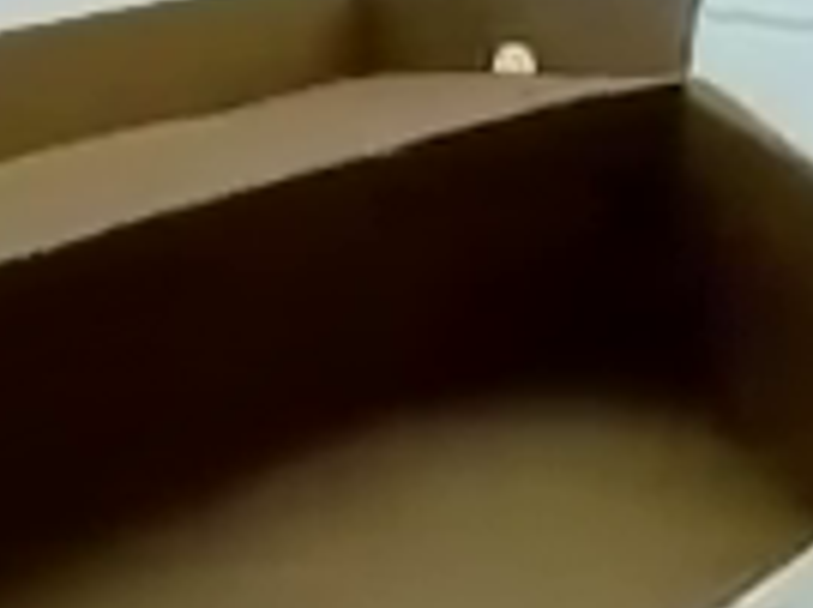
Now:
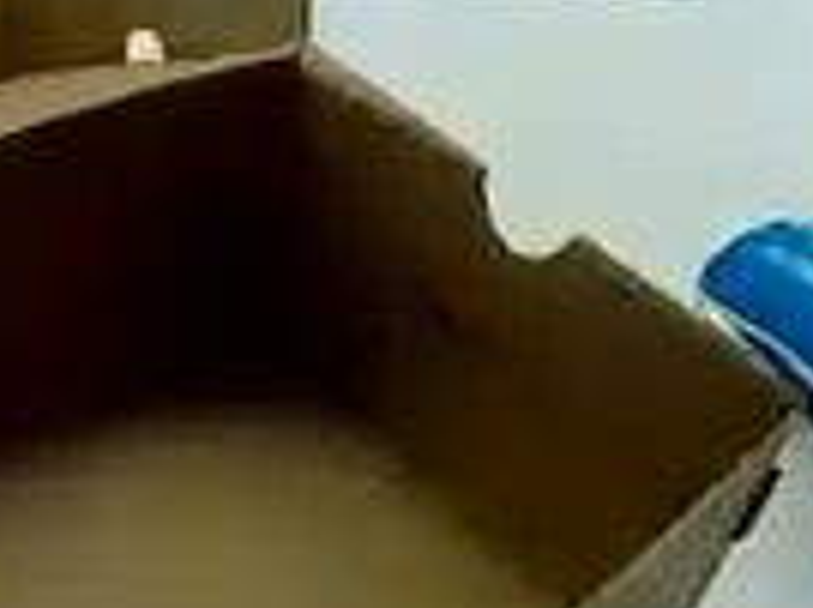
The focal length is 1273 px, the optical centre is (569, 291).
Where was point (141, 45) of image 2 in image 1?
[511, 58]
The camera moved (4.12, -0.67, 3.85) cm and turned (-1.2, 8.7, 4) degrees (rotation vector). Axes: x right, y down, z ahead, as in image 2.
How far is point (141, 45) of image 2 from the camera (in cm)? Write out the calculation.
Same point in image 1: (511, 58)
Lens distortion: too large to triangulate
Estimated depth ≈ 35.0 cm
